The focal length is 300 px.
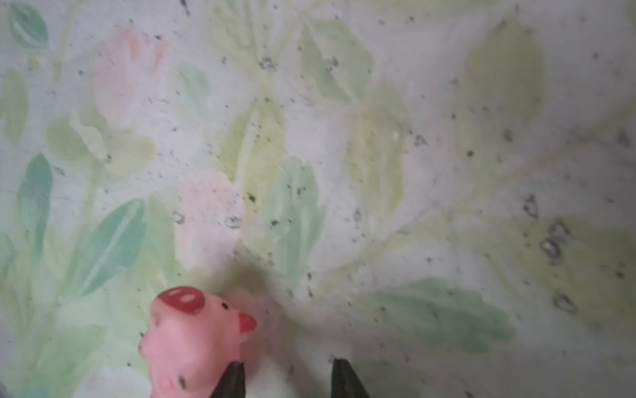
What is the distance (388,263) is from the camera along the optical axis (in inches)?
4.22

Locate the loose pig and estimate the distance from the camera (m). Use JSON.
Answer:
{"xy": [193, 350], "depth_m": 0.084}

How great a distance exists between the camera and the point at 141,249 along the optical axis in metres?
0.12

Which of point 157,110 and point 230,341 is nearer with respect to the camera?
point 230,341

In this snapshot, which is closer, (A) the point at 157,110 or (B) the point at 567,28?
(B) the point at 567,28

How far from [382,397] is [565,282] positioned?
0.07m

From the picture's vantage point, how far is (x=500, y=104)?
0.347 ft

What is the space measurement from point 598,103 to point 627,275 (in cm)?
4.9

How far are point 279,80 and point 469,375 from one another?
0.12 m

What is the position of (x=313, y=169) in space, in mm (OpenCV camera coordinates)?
(-3, -10, 114)

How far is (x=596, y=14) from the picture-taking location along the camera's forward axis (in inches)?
4.07

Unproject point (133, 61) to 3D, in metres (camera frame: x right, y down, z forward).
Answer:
(-0.086, -0.060, 0.132)

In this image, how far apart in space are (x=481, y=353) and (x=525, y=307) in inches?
0.76

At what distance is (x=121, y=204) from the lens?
127 mm

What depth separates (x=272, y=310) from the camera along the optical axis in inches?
4.43

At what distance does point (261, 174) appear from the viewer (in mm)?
117

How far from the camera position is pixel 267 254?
0.12 m

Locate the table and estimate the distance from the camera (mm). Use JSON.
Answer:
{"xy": [469, 157], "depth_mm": 106}
